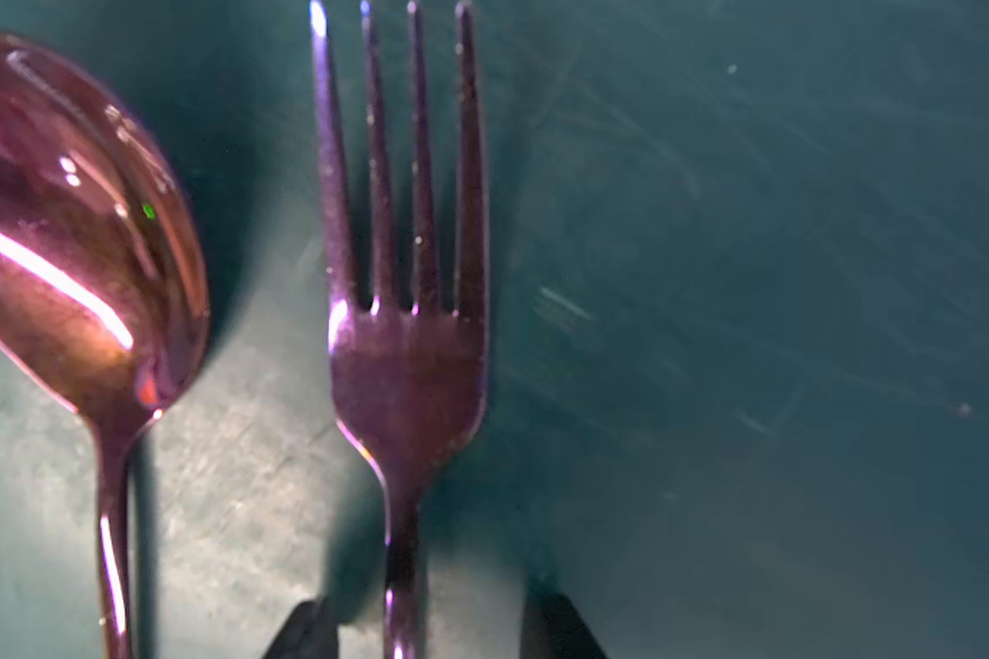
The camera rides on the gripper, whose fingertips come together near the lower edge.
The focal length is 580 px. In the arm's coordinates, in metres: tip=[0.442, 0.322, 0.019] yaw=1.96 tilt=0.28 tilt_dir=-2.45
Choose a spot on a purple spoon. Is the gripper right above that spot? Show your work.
Purple spoon: pixel (47, 215)
Where the gripper would land: (418, 649)
Offset right in the image: about -0.047 m
Offset up in the image: about 0.066 m
Image right, in the arm's axes = (cos(yaw), sin(yaw)) = (cos(1.96), sin(1.96)) = (-0.379, 0.925)
Image up, in the arm's axes = (-sin(yaw), cos(yaw)) = (-0.925, -0.379)
Move = offset right * image right + offset up * image up = -0.047 * (-0.379, 0.925) + 0.066 * (-0.925, -0.379) = (-0.043, -0.068) m
Goal = tip + move = (0.442, 0.322) + (-0.043, -0.068) = (0.399, 0.254) m
Length of the move = sqrt((-0.043)^2 + (-0.068)^2) = 0.080 m
Lined up (within 0.02 m)? 0.080 >= 0.02, so no
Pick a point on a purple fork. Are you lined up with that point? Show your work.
Purple fork: pixel (405, 359)
Where the gripper would land: (418, 649)
Offset right in the image: about -0.002 m
Offset up in the image: about 0.047 m
Image right, in the arm's axes = (cos(yaw), sin(yaw)) = (cos(1.96), sin(1.96)) = (-0.379, 0.925)
Image up, in the arm's axes = (-sin(yaw), cos(yaw)) = (-0.925, -0.379)
Move = offset right * image right + offset up * image up = -0.002 * (-0.379, 0.925) + 0.047 * (-0.925, -0.379) = (-0.043, -0.020) m
Goal = tip + move = (0.442, 0.322) + (-0.043, -0.020) = (0.399, 0.302) m
Length of the move = sqrt((-0.043)^2 + (-0.020)^2) = 0.047 m
Lined up (within 0.02 m)? 0.047 >= 0.02, so no
